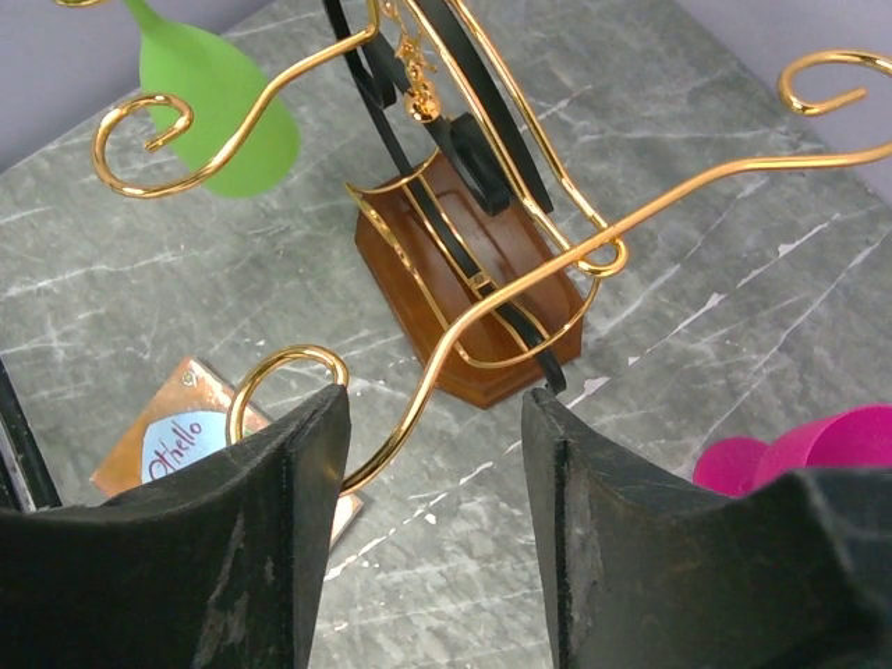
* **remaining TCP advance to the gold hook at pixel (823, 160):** 7.3 centimetres
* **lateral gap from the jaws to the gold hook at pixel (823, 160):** right: 12.2 centimetres
